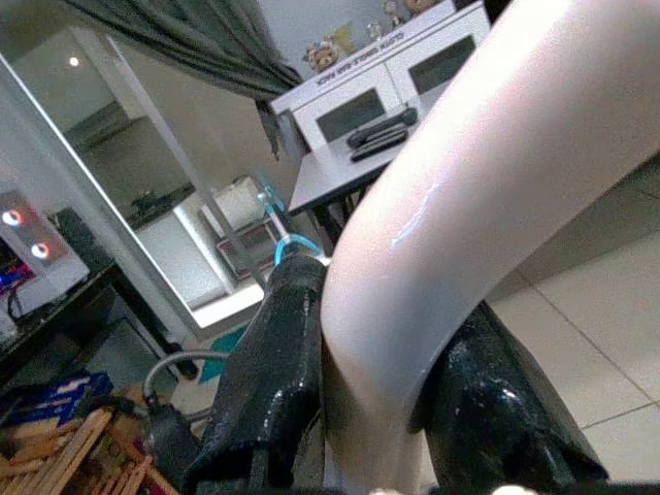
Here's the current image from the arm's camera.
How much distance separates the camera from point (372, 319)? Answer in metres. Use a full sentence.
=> Looking through the camera, point (372, 319) is about 0.061 metres away.
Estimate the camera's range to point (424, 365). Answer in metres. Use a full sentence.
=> The distance from the camera to point (424, 365) is 0.062 metres.
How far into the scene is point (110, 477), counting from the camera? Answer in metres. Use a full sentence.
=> Point (110, 477) has a depth from the camera of 1.085 metres.
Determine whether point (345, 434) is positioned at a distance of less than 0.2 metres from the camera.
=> yep
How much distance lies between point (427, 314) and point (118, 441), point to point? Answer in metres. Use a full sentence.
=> The distance separating point (427, 314) and point (118, 441) is roughly 1.197 metres.
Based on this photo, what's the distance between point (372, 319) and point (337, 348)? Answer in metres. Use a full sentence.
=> The distance separating point (372, 319) and point (337, 348) is roughly 0.007 metres.
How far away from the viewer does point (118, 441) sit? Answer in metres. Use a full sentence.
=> The camera sees point (118, 441) at a depth of 1.016 metres.
